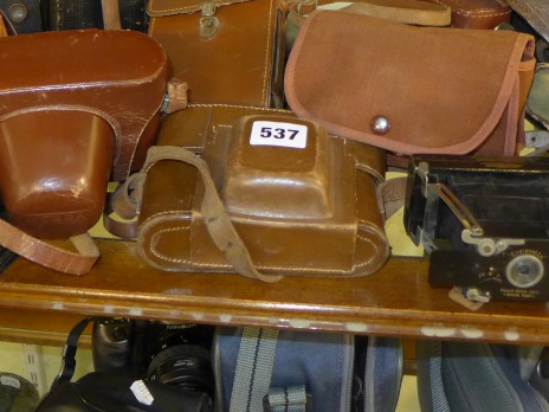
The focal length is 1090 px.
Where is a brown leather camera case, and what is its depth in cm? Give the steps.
Location: (263, 198)
Opposite edges: (144, 184), (381, 212)
Apparent size = sqrt((381 - 144)**2 + (212 - 184)**2) = 239 px
True size ~ 15.2 cm
Distance = focal length * true size / apparent size = 1090 * 15.2 / 239 = 69.3 cm
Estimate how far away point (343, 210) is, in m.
0.682
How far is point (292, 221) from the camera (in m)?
0.677
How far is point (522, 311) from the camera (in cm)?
68.0
